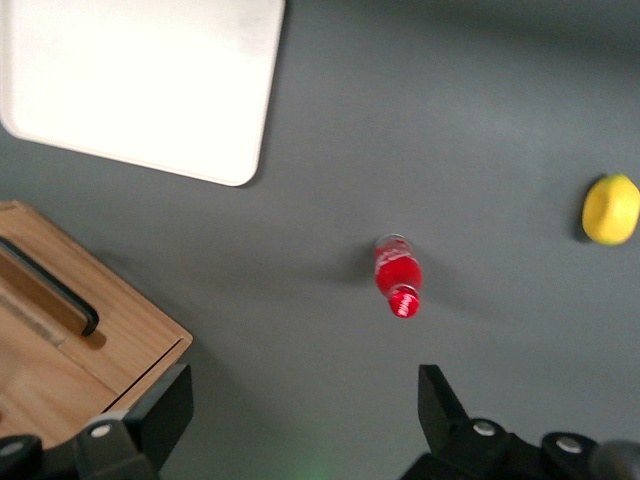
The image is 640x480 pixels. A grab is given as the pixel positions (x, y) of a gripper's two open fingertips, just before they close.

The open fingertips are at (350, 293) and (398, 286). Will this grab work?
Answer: No

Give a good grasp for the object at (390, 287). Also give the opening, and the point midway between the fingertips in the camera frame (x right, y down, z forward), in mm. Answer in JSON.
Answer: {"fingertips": [[376, 291], [424, 281]], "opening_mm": 49, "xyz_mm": [76, 47, 388]}

